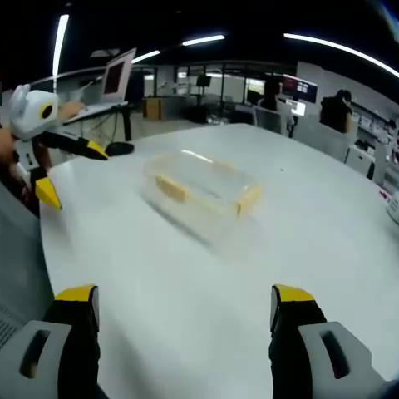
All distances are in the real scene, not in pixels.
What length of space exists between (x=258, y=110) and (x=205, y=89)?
353.0 cm

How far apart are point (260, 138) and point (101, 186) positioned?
755 mm

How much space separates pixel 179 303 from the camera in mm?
167

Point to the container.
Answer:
(201, 189)

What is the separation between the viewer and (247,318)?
0.156 meters

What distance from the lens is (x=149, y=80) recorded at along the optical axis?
14.554ft

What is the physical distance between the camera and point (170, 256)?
220 mm

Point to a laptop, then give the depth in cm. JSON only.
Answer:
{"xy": [119, 75], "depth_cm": 56.6}

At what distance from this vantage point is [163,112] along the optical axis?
14.499 ft

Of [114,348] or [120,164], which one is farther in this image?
[120,164]

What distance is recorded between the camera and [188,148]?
569mm

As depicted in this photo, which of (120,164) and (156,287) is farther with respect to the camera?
(120,164)

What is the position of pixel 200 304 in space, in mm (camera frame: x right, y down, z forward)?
(3, 115, 168)

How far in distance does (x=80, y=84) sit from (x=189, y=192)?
605.9 centimetres

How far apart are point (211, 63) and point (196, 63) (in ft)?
1.645

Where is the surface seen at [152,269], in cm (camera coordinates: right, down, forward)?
(-5.7, 8.7, 20.0)

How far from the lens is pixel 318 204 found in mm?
356

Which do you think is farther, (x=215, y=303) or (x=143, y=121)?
(x=143, y=121)

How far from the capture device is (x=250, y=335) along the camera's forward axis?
138mm
